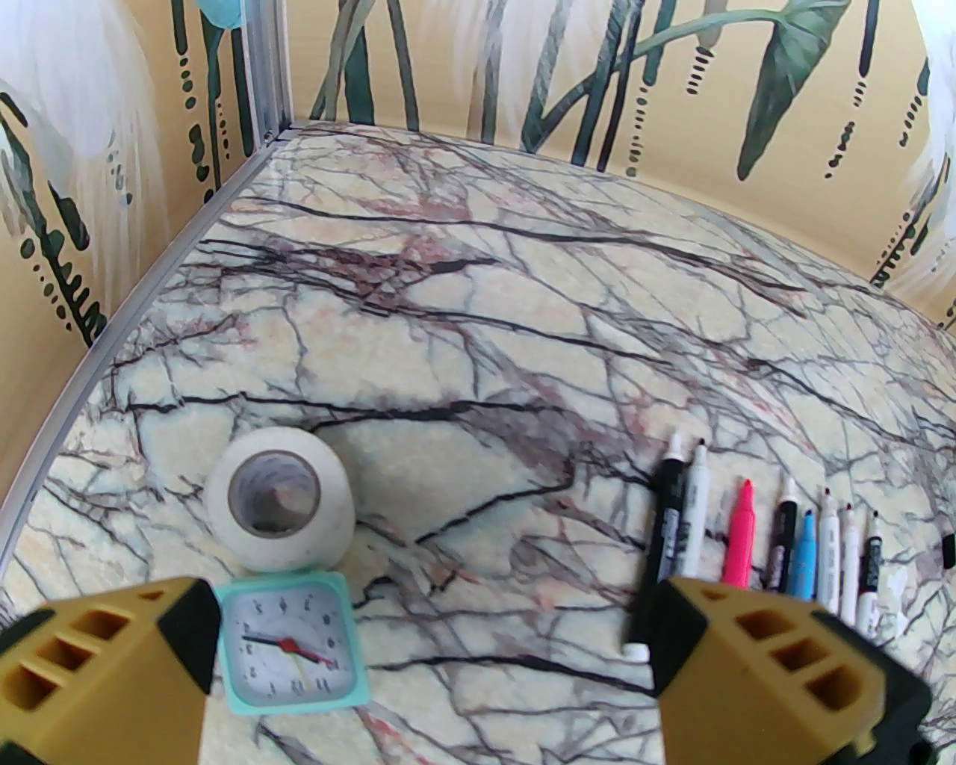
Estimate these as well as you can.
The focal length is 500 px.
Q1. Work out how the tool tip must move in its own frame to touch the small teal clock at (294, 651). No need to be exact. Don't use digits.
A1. left by forty-nine millimetres, down by ninety-five millimetres and forward by forty millimetres

